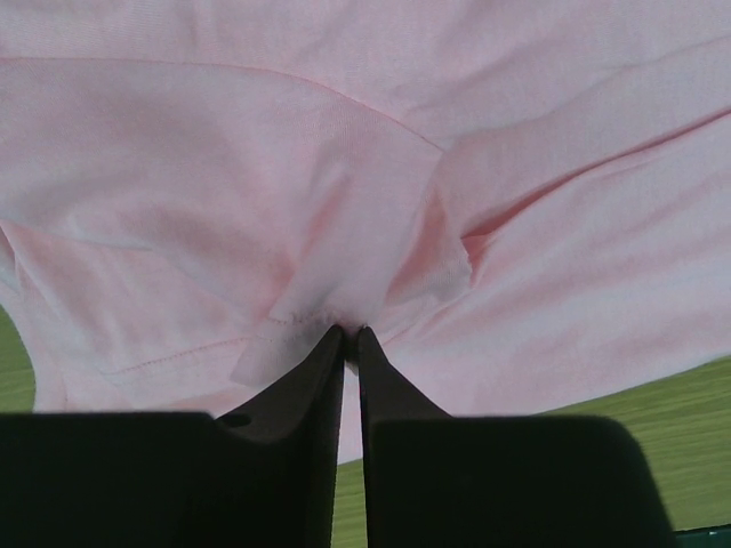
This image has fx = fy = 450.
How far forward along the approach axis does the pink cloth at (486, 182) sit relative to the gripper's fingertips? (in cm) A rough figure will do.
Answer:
Around 5 cm
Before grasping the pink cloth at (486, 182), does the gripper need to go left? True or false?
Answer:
False
